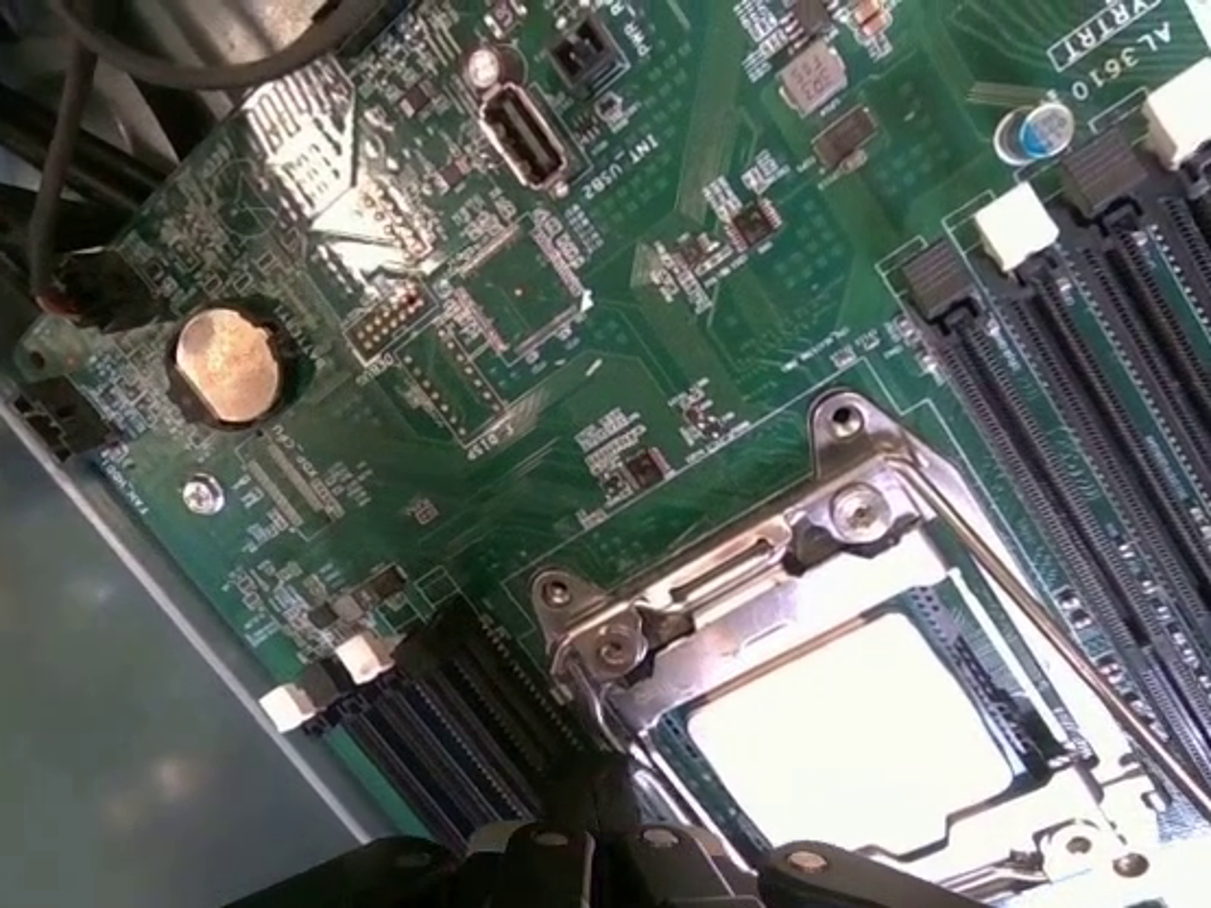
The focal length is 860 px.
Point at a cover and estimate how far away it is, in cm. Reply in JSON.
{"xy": [688, 601], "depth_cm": 14.1}
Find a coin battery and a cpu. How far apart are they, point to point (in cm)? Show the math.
Coin battery: pixel (223, 363), depth ≈ 14.7 cm
Cpu: pixel (860, 734), depth ≈ 14.1 cm
Gap across the image ≈ 12.4 cm
Depth gap = 14.7 − 14.1 = 0.6 cm
Distance = √(gap across the image² + depth gap²) = √(12.4² + 0.6²) = 12.4 cm
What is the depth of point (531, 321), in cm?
13.8
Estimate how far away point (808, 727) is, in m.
0.143
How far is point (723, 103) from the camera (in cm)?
12.0
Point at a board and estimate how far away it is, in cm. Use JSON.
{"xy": [470, 284], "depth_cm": 13.8}
